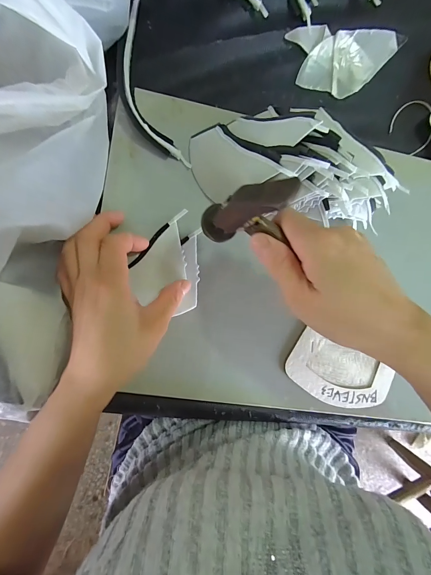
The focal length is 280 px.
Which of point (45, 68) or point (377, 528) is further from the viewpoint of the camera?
point (45, 68)

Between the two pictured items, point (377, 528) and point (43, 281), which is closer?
point (377, 528)

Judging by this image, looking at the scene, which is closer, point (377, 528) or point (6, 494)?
point (377, 528)

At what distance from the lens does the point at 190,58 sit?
0.959 ft

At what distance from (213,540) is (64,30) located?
28.3 cm

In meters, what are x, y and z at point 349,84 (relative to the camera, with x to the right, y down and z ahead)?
(0.148, -0.225, 0.313)

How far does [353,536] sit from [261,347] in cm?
15.6

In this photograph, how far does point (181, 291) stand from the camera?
25.9cm

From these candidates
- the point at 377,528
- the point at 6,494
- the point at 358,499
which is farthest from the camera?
the point at 6,494

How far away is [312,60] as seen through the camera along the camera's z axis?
30.6 cm

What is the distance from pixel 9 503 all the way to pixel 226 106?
1.312ft

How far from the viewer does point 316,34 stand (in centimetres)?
30.2

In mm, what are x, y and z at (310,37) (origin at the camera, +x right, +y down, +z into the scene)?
(101, -267, 302)

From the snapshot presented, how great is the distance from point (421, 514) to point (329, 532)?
1305mm

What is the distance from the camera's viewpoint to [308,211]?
0.830 ft

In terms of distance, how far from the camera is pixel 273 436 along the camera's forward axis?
285 millimetres

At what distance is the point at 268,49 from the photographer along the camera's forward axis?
0.30 m

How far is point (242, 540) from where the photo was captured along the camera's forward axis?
0.520 feet

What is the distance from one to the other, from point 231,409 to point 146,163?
26.3cm

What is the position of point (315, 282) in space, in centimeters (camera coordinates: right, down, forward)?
(6.3, -0.3, 17.8)

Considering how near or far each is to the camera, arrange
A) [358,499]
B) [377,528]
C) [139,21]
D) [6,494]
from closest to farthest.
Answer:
[377,528]
[358,499]
[6,494]
[139,21]

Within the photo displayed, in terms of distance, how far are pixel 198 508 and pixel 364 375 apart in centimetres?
22.2

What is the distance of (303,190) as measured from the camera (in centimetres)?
23.3
